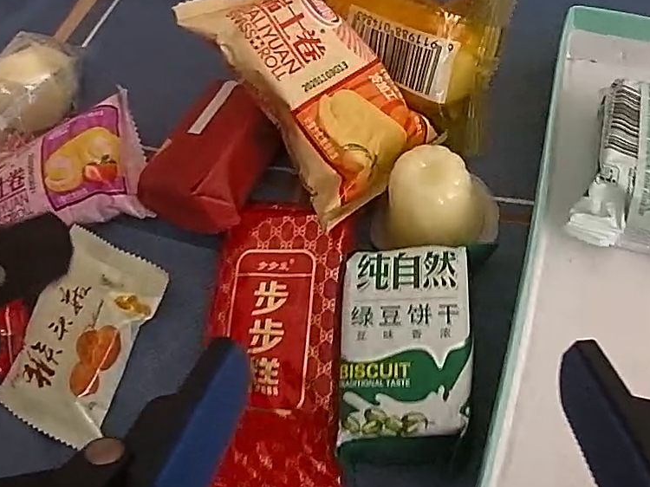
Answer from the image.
Prompt: Width of the green-and-white biscuit packet seen at x=406, y=304 please. Measure in inches. Return JSON.
Response: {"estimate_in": 1.5}

Prompt: I want to know how far the green-and-white biscuit packet seen at x=406, y=304 is from the camera. Measure in inches. Return JSON.
Response: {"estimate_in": 6.4}

Prompt: What distance is the red patterned sachet seen at x=276, y=301 from the camera at (inches)? Return JSON.
Response: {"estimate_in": 7.2}

